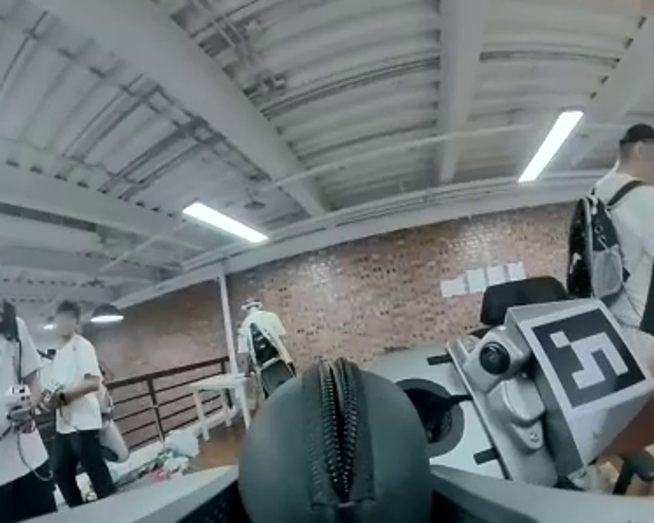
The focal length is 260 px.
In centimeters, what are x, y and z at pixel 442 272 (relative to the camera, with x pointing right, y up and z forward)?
(157.0, -11.2, 345.2)

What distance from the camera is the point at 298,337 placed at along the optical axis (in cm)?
387.6

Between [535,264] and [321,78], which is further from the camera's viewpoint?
[535,264]

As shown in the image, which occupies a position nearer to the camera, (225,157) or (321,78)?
(321,78)

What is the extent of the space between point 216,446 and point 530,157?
459.5 cm

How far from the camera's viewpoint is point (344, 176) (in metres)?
3.41

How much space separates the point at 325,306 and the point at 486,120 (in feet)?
10.10

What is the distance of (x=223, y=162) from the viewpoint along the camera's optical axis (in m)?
2.65

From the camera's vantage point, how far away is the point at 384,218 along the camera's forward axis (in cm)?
382.5

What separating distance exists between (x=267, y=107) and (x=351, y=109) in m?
0.72

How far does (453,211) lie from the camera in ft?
11.55

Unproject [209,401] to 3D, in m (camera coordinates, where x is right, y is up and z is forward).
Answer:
(-1.838, -2.076, 3.462)

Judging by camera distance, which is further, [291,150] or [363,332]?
[363,332]

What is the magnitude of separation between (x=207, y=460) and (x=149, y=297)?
12.534 feet

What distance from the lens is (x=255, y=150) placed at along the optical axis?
82.39 inches

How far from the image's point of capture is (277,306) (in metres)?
4.07

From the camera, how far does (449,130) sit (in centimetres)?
222.6

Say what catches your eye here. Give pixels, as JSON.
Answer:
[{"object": "black case", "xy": [334, 518]}]
